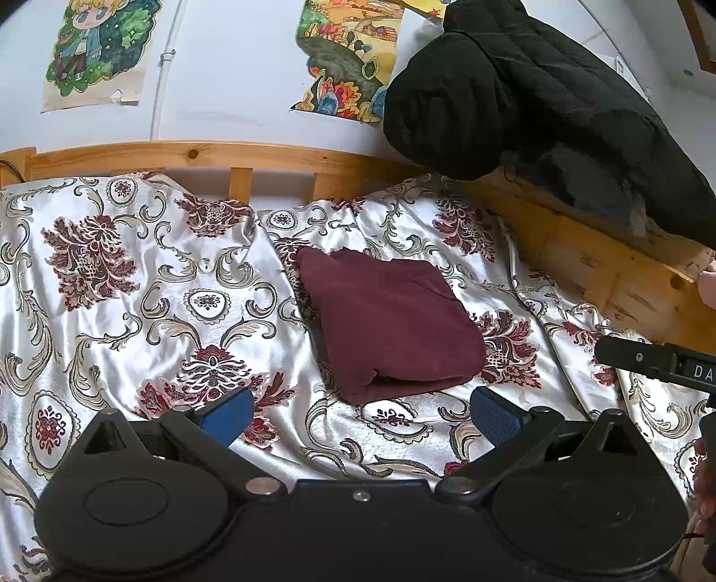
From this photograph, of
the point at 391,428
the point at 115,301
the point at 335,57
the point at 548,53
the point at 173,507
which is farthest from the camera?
the point at 335,57

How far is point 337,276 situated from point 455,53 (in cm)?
46.2

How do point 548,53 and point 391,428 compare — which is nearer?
point 391,428

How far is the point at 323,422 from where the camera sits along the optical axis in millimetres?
288

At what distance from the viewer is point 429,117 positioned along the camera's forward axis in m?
0.506

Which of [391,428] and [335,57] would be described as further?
[335,57]

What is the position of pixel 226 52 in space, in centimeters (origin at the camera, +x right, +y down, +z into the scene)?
(-29.1, -55.0, 51.6)

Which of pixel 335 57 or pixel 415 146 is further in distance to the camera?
pixel 335 57

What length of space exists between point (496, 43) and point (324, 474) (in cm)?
72.8

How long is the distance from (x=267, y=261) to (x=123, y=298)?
0.222m

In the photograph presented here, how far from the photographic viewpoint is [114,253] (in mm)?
391

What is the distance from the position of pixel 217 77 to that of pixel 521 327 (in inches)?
29.77

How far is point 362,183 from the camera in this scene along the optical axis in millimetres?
752

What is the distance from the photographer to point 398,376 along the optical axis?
328 millimetres

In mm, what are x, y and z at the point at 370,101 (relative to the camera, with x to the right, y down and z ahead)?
(21, -516, 723)

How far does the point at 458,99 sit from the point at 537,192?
26.8cm

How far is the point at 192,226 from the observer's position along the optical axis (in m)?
0.548

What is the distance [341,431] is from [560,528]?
10.26 inches

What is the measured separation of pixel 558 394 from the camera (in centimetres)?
36.1

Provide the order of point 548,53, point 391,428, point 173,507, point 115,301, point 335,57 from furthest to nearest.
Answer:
point 335,57 > point 548,53 > point 115,301 > point 391,428 > point 173,507

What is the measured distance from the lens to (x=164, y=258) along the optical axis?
0.444 m

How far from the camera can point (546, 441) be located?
0.074 metres

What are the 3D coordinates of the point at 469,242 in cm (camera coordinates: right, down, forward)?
(20.9, -12.8, 62.1)
